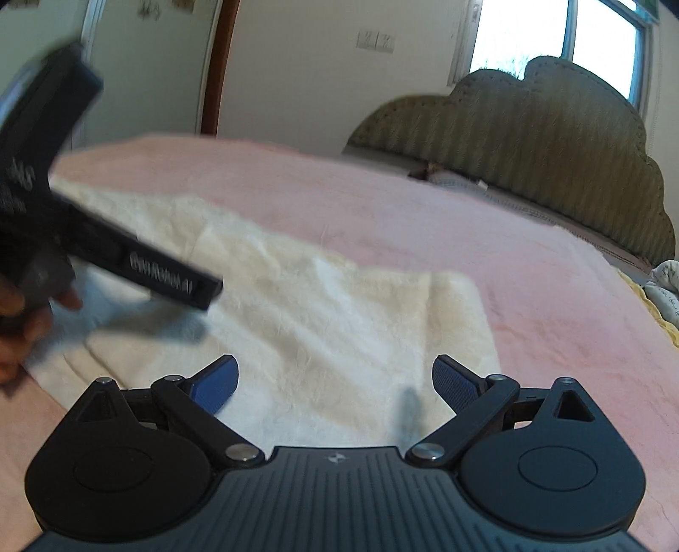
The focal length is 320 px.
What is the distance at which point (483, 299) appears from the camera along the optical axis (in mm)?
299

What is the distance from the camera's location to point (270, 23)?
1.122 metres

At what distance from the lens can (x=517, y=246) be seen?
457 millimetres

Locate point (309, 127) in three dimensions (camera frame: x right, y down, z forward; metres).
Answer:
(-0.131, -0.748, 1.352)

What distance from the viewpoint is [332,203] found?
43.9cm

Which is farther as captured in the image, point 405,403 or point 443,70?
point 443,70

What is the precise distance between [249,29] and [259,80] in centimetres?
30.9

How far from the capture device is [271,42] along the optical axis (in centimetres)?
117.2

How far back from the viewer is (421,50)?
1.081 meters

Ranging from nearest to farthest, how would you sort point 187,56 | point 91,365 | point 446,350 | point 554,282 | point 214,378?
1. point 214,378
2. point 91,365
3. point 446,350
4. point 554,282
5. point 187,56

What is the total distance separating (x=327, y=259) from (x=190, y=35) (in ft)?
4.798

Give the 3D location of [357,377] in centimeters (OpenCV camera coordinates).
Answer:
(1.2, 5.1, 17.8)

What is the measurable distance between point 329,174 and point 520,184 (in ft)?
3.538

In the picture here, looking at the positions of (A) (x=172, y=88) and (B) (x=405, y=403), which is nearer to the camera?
(B) (x=405, y=403)

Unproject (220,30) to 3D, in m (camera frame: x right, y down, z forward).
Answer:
(-0.583, -1.281, 1.119)

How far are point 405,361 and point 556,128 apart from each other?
57.55 inches

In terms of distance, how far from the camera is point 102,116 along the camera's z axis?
75.8 cm

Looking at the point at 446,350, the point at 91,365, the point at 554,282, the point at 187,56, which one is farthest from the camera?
the point at 187,56

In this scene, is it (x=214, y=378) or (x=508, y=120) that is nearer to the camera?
(x=214, y=378)

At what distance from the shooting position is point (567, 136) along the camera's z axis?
103.4 cm

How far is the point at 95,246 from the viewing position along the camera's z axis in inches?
4.60

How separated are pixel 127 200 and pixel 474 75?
1.382m

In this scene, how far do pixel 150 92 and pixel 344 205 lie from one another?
3.702 ft
